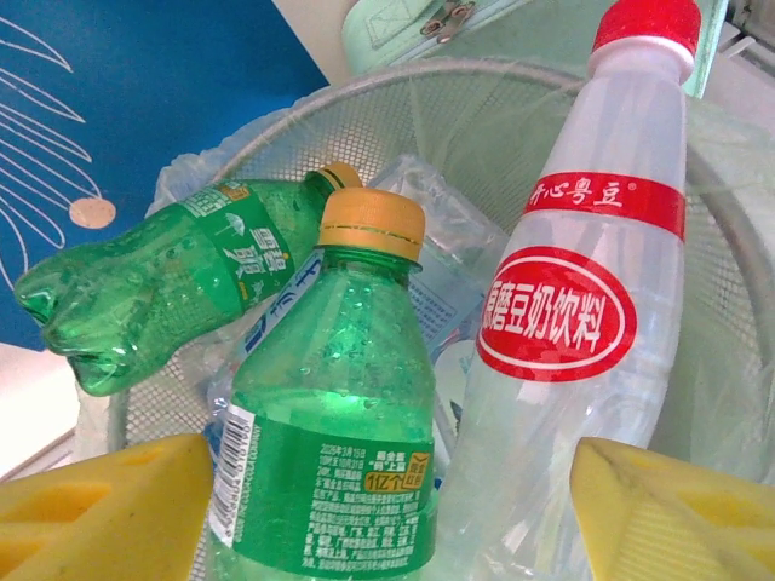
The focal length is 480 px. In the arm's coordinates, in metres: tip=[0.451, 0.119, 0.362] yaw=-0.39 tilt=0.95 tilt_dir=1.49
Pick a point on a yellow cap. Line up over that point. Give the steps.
Yellow cap: pixel (373, 222)
Going straight down, the gripper lands at: (420, 465)
Gap right in the image ≈ -0.007 m
Gap up in the image ≈ 0.060 m
Image right, in the arm's axes = (cos(yaw), sin(yaw)) = (cos(-0.39), sin(-0.39)) = (0.925, -0.380)
Image up, in the arm's axes = (-sin(yaw), cos(yaw)) = (0.380, 0.925)
Move = gap right × image right + gap up × image up = -0.007 × (0.925, -0.380) + 0.060 × (0.380, 0.925) = (0.016, 0.058) m
Target = tip + move = (0.451, 0.119) + (0.016, 0.058) = (0.467, 0.177) m
Distance to move = √(0.016² + 0.058²) = 0.060 m
Already lined up (within 0.02 m)? 0.060 ≥ 0.02, so no
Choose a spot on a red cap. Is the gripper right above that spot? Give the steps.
Red cap: pixel (649, 24)
Going straight down, the gripper lands at: (420, 465)
Gap right in the image ≈ 0.072 m
Gap up in the image ≈ 0.125 m
Image right, in the arm's axes = (cos(yaw), sin(yaw)) = (cos(-0.39), sin(-0.39)) = (0.925, -0.380)
Image up, in the arm's axes = (-sin(yaw), cos(yaw)) = (0.380, 0.925)
Move = gap right × image right + gap up × image up = 0.072 × (0.925, -0.380) + 0.125 × (0.380, 0.925) = (0.114, 0.088) m
Target = tip + move = (0.451, 0.119) + (0.114, 0.088) = (0.565, 0.207) m
Distance to move = √(0.114² + 0.088²) = 0.144 m
Lined up (within 0.02 m)? 0.144 ≥ 0.02, so no
